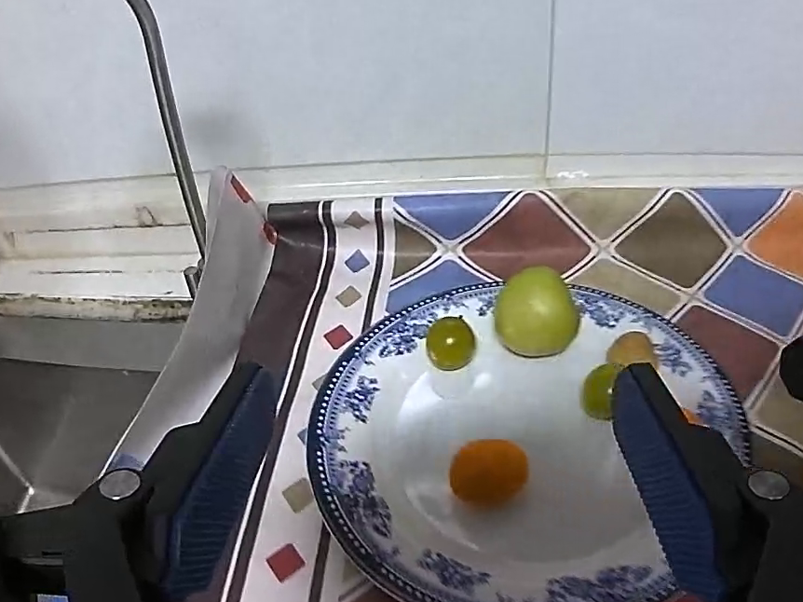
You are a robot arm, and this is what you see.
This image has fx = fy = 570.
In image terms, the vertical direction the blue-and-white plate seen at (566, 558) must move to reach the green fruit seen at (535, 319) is up.
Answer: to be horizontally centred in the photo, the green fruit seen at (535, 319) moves left.
